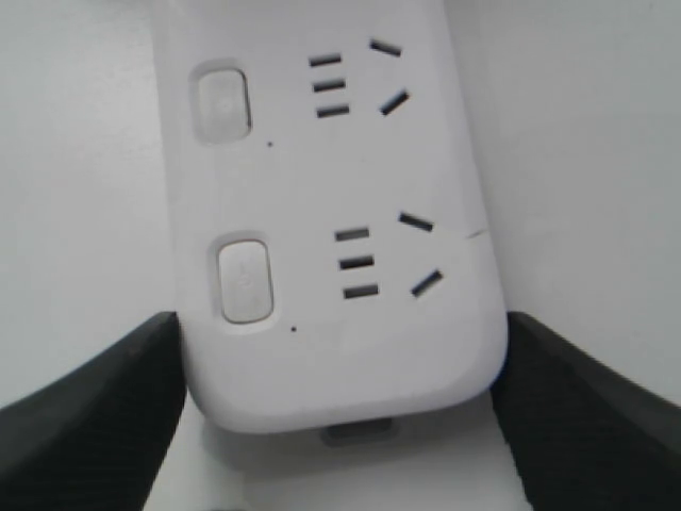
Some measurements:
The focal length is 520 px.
Prompt: If I'm looking through this camera, how far away is the surface at (671, 52)? [metres]
Response: around 0.152m

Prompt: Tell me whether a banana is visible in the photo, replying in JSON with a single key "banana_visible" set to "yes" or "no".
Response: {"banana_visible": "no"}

Prompt: whats closer to the camera the surface at (154, 249) or the power strip located at (330, 350)
Response: the power strip located at (330, 350)

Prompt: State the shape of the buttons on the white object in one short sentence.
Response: The buttons are rectangular with rounded corners.

Prompt: What's the camera's distance to the surface at (194, 297)? [metres]
Response: around 0.111m

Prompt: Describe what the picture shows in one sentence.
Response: A white power strip with sockets and push buttons lies on a pale surface, with two dark gripper fingers on either side of it.

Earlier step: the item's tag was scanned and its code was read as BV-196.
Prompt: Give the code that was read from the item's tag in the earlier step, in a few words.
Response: The code was BV-196.

